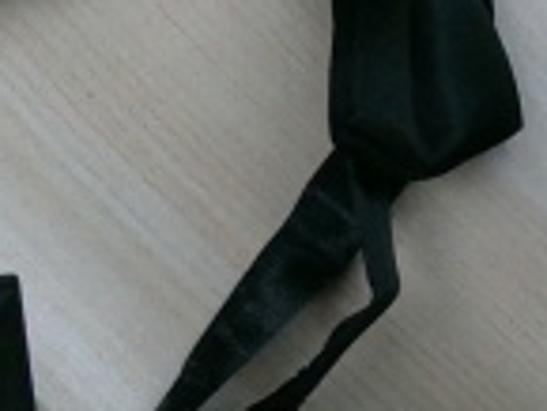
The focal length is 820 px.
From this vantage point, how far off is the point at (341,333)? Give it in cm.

13.0 centimetres

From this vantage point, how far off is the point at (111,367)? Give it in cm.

14.8 centimetres

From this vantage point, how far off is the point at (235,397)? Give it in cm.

14.5 centimetres

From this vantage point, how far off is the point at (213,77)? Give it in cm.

15.3 centimetres

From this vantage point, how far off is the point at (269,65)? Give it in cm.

15.2 centimetres

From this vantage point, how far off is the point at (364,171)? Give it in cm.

13.6 centimetres

